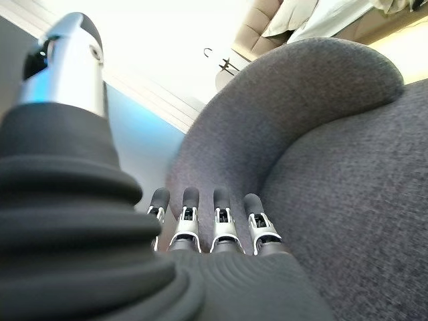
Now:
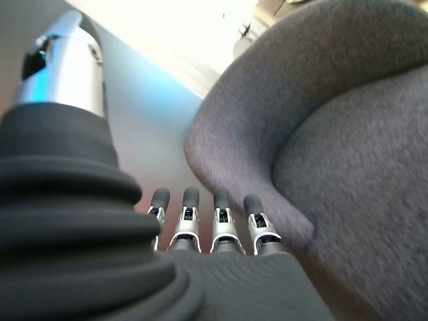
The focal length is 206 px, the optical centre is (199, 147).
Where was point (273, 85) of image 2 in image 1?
[251, 120]
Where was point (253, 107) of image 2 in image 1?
[233, 141]
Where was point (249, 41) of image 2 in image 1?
[229, 73]
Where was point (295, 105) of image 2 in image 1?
[274, 138]
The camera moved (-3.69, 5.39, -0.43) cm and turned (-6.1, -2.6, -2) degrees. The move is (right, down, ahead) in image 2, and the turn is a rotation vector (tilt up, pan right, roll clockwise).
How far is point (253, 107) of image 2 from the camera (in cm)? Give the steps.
Match in image 1: (233, 141)
Lens distortion: small
Without the rotation = (233, 141) rotated by (6.1, 2.6, 2) degrees = (244, 120)
Parallax in y = 120 − 107 = 13 px
Pixels from centre = 120 − 147 = -27 px
Depth = (focal length × move down − pixels from centre × move ahead) ÷ parallax = (206 × 5.39 − (-27) × (-0.43)) ÷ 13 = (1110.34 − 11.61) ÷ 13 = 1098.73 ÷ 13 = 84.5 cm
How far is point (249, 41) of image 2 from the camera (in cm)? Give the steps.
Match in image 1: (229, 73)
Lens distortion: small
Without the rotation = (229, 73) rotated by (6.1, 2.6, 2) degrees = (243, 48)
Parallax in y = 48 − 41 = 7 px, too small to triangulate
Depth by eye ≈ 175.1 cm
